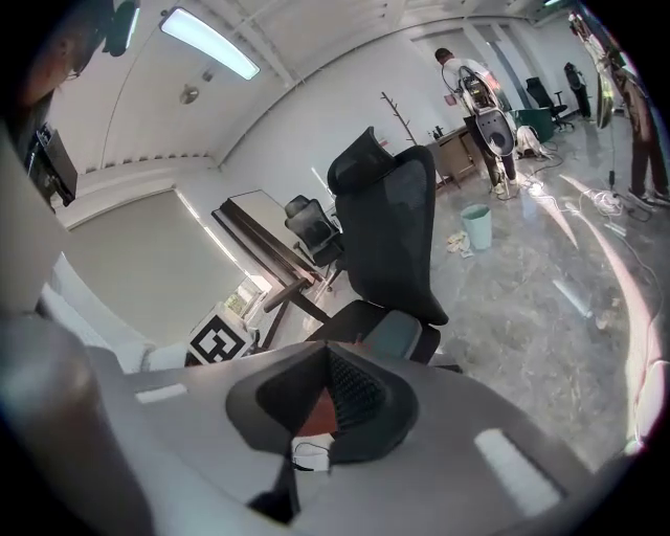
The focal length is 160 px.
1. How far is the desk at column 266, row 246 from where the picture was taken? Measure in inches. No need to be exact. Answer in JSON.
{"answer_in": 89}
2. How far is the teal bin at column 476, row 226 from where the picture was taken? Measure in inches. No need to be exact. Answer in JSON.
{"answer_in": 34}
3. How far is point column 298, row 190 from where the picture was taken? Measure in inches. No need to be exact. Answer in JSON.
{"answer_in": 104}
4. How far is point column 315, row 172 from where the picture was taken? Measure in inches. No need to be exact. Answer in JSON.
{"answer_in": 96}
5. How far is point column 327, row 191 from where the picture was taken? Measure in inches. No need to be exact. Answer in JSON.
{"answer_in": 101}
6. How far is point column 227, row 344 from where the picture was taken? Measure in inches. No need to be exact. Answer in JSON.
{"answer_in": 7}
